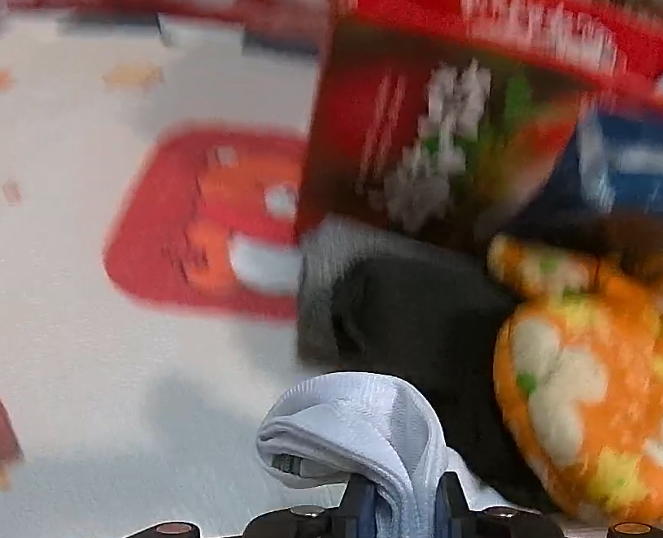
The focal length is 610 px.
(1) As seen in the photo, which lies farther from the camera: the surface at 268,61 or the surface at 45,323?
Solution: The surface at 268,61.
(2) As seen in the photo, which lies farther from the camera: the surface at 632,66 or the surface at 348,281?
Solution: The surface at 632,66.
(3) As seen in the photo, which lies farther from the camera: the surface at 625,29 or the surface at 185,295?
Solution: The surface at 625,29.
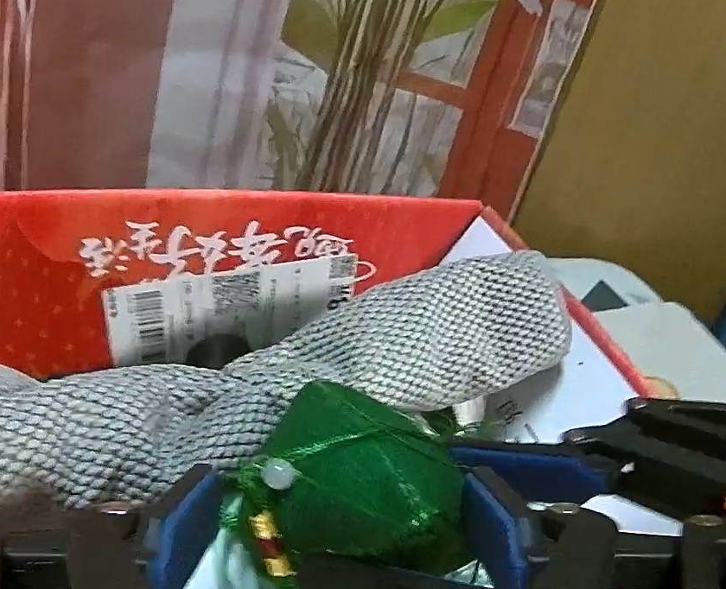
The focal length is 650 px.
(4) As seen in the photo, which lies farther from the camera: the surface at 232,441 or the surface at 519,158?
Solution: The surface at 519,158.
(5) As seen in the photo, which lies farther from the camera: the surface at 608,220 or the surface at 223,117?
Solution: The surface at 608,220.
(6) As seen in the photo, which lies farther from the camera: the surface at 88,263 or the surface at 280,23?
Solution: The surface at 280,23.
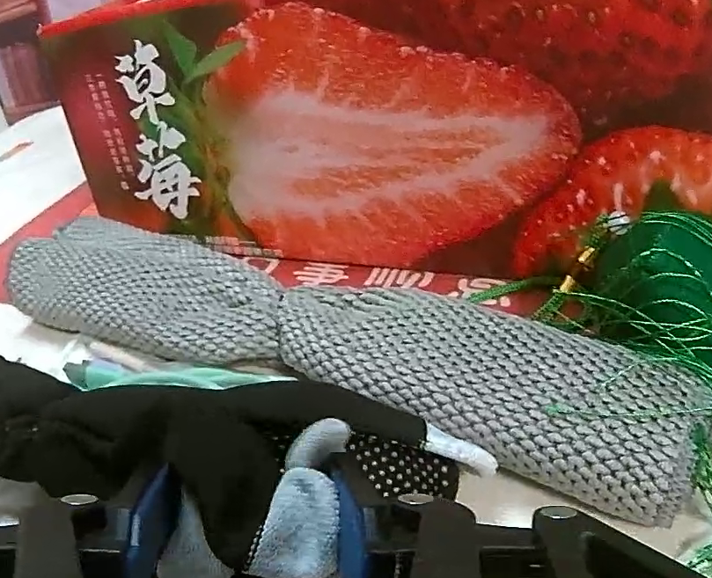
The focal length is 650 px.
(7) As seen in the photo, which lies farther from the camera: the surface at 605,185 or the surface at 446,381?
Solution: The surface at 605,185.
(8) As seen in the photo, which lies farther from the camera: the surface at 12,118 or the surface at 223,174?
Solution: The surface at 12,118.
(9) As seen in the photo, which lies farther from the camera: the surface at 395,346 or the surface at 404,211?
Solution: The surface at 404,211.
